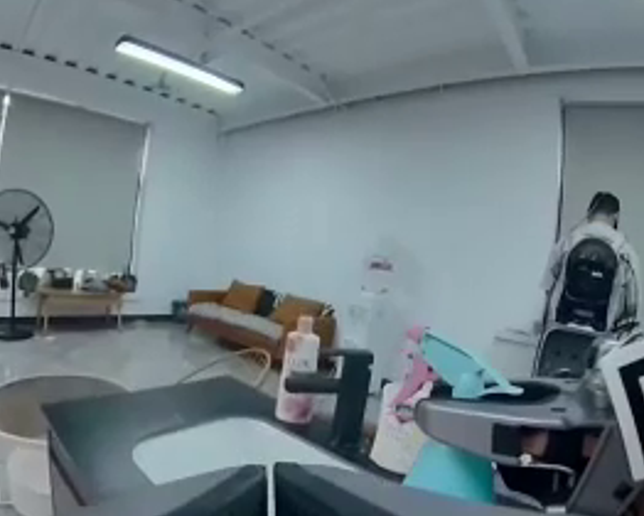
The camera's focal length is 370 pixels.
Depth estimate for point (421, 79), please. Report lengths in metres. approximately 3.01 meters
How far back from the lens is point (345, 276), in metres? approximately 3.63 meters
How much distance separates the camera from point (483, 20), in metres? approximately 2.31 meters
